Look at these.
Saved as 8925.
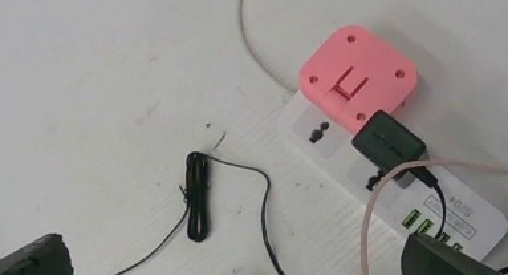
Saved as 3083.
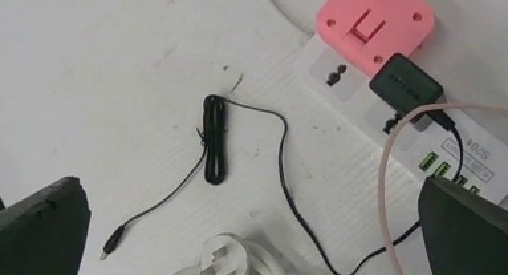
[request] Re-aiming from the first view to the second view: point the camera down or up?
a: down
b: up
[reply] a
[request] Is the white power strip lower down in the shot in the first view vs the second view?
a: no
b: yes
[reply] b
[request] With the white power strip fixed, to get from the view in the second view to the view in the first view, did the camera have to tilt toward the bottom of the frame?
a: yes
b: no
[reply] b
